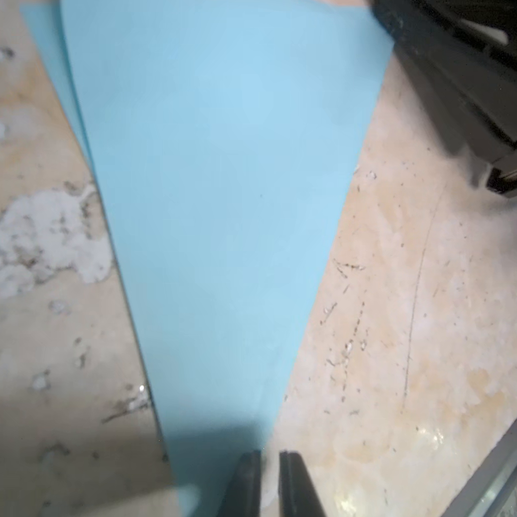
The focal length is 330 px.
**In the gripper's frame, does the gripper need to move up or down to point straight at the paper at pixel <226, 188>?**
Up

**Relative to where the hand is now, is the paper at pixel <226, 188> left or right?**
Left

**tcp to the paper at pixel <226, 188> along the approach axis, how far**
0.035 m

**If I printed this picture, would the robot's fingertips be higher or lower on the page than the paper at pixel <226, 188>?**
Lower

